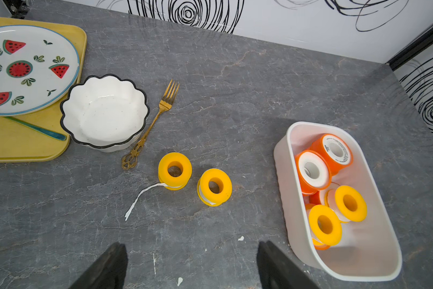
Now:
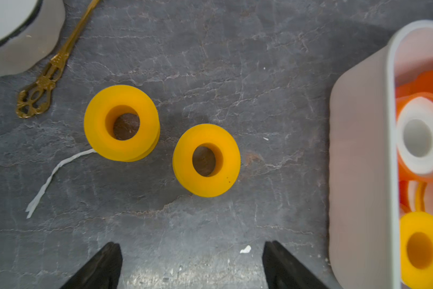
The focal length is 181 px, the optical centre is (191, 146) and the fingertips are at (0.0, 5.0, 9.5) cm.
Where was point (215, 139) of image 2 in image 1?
[218, 175]
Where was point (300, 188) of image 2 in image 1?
[266, 203]
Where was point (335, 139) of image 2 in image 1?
[279, 175]
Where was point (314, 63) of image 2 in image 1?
[263, 138]
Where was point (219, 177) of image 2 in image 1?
[222, 194]
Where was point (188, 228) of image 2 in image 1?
[208, 226]
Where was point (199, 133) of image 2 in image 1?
[210, 172]
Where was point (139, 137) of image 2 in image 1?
[183, 175]
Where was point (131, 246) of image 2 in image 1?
[178, 236]
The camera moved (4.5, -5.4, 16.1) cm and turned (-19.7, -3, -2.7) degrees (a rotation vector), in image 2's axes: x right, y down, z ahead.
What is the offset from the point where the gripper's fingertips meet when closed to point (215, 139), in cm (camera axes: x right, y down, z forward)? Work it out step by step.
In image 1: (218, 175)
Lens distortion: small, but non-square pixels can throw off triangulation
Depth ≈ 15.6 cm
Right of the camera = (x − centre x) × depth ÷ focal length = (215 − 191) × 15.6 ÷ 181 = 2.1 cm
Down from the camera = (y − centre y) × depth ÷ focal length = (139 − 146) × 15.6 ÷ 181 = -0.6 cm
Offset = (right, down, depth) − fingertips = (2.1, -0.6, 15.6) − (0.0, 5.0, 9.5) = (2.1, -5.6, 6.1) cm
Would closing now pinch that exact spot? no
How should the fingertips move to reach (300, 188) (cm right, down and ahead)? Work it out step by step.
In image 1: (266, 203)
Lens distortion: small, but non-square pixels can throw off triangulation
Depth ≈ 19.0 cm
Right of the camera ≈ 11.5 cm
Down from the camera ≈ 4.1 cm
Offset = (right, down, depth) − fingertips = (11.5, 4.1, 19.0) − (0.0, 5.0, 9.5) = (11.5, -0.9, 9.5) cm
Would closing now pinch that exact spot? no
